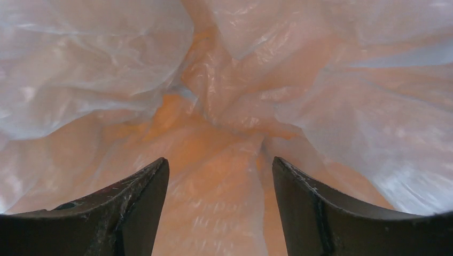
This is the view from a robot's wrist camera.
[request] Do we move right or left to line up with the trash bag at [197, 87]?
[reply] left
[request] Along the gripper's forward direction, how far do the fingertips have left to the trash bag at [197, 87]?
[reply] approximately 12.1 cm
